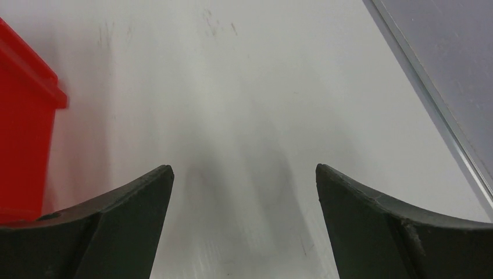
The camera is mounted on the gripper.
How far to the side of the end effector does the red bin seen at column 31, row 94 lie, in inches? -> left by 5.1
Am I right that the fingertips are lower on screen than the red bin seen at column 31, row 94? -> yes
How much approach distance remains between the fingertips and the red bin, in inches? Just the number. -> 1.4
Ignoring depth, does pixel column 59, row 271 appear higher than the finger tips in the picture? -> no
